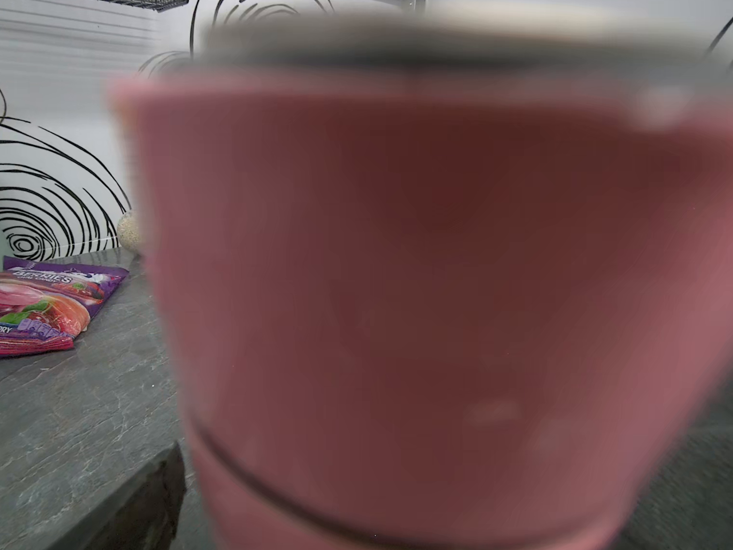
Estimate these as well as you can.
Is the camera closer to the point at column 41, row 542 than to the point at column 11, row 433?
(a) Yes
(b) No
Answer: (a)
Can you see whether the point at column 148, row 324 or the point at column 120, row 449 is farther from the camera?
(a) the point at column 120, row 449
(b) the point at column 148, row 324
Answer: (b)
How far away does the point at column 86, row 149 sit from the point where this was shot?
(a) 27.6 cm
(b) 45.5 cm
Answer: (b)
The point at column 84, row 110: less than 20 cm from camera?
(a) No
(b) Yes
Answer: (a)
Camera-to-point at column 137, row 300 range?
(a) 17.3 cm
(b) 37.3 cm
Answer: (b)
